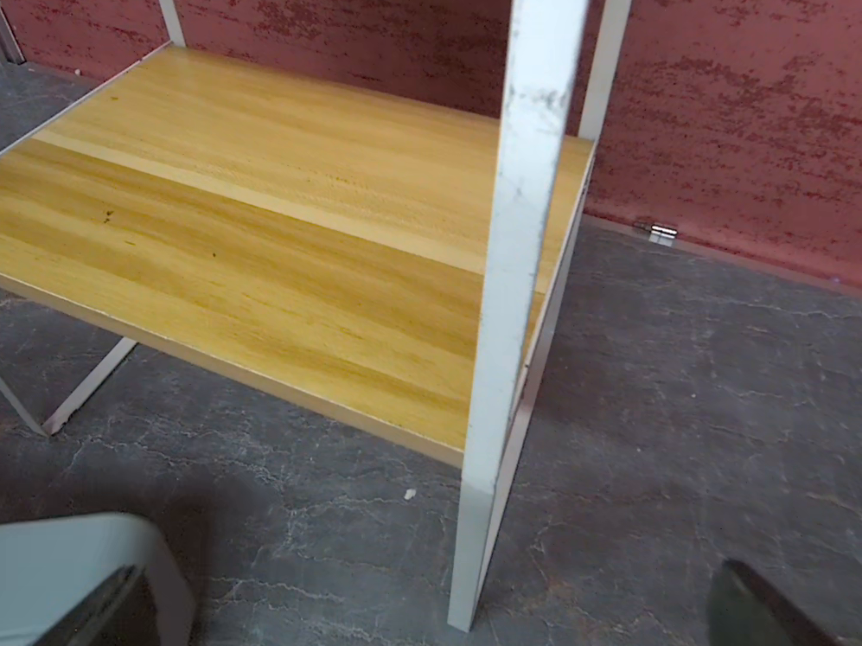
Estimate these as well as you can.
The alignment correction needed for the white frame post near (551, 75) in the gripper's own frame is 2.1 cm to the right and 7.0 cm up.
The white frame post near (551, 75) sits 10.2 cm from the camera.
